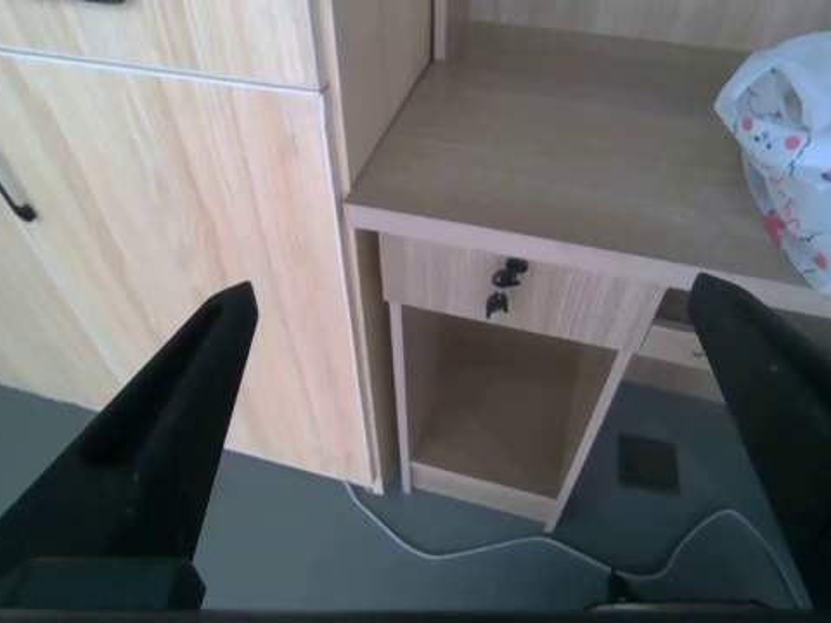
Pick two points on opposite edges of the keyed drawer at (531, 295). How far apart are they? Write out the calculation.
Actual size ≈ 27.7 cm
Endpoints: (381, 266), (642, 318)
Size in the image = √((642 - 381)² + (318 - 266)²) = 266 px
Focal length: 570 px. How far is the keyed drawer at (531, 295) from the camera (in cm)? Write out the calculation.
Depth = focal length · actual size / size in the image = 570 · 27.7 / 266 = 59.4 cm
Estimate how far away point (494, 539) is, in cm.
102.1
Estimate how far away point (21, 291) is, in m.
0.928
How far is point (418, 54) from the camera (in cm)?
67.0
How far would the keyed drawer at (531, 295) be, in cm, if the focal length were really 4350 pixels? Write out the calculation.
Depth = focal length · actual size / size in the image = 4350 · 27.7 / 266 = 453.0 cm
